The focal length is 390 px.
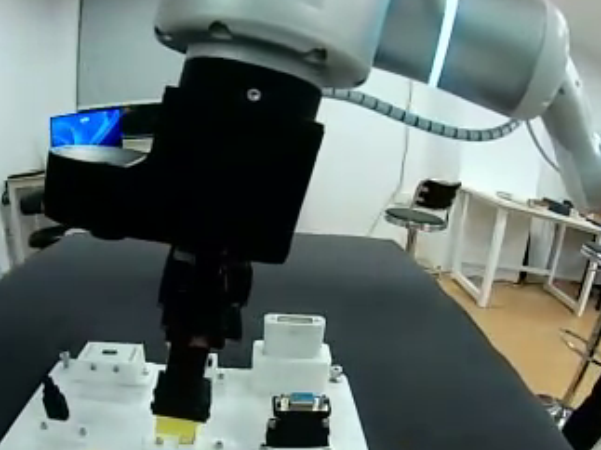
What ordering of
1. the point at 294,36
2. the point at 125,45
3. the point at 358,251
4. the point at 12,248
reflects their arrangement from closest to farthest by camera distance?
the point at 294,36 → the point at 358,251 → the point at 12,248 → the point at 125,45

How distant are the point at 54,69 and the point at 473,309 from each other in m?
3.535

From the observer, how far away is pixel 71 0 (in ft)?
8.293

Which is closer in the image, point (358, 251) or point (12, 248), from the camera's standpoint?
point (358, 251)

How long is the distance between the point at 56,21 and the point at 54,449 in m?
3.349

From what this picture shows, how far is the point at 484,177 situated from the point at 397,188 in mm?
704

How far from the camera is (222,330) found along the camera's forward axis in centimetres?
14.8

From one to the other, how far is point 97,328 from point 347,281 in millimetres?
340

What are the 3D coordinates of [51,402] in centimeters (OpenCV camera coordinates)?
(-15.9, 10.7, 19.4)

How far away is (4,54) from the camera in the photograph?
1904 millimetres

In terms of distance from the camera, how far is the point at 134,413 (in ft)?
0.769

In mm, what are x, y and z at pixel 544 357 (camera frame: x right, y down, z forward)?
(1468, 666, 1896)

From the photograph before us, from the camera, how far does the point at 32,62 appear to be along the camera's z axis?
219.7 cm

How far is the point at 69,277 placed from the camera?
19.59 inches

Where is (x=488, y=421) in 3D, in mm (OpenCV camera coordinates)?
(161, 148, 266)

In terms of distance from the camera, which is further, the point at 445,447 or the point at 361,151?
the point at 361,151

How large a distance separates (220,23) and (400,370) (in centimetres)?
31.4

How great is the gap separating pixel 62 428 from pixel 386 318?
0.356 m

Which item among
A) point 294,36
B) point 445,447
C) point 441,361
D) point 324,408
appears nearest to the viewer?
point 294,36

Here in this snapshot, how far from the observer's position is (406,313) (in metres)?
0.465

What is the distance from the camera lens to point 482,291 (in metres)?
2.522

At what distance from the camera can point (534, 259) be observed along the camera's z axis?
3.086 metres

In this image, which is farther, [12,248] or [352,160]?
[352,160]
